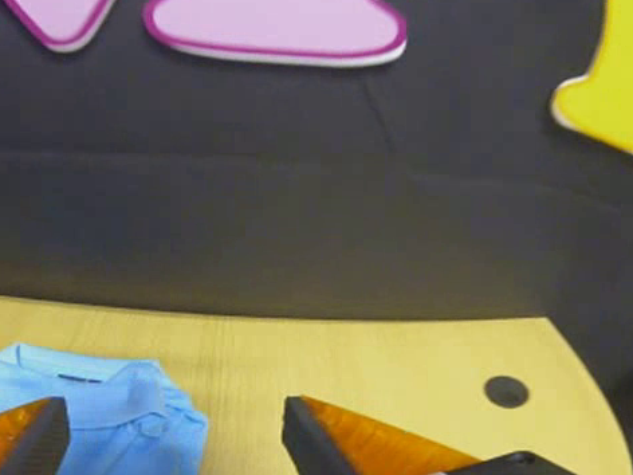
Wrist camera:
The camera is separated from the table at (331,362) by 17.5 inches.
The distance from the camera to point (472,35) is 10.7 inches.
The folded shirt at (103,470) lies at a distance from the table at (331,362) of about 10.3 inches.
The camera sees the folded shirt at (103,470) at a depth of 9.9 inches.
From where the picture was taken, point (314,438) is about 4.8 inches away.
